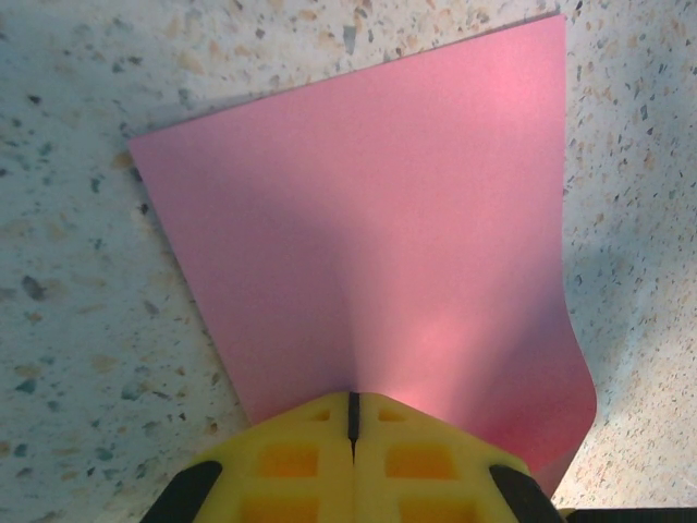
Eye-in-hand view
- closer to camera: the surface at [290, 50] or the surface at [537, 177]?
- The surface at [290, 50].
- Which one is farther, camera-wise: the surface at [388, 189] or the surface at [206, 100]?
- The surface at [388, 189].
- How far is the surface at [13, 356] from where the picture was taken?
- 0.06 m.
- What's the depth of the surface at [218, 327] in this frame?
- 0.07 m.
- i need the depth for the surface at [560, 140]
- 0.11 m.
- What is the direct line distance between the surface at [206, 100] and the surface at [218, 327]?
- 0.04 m.
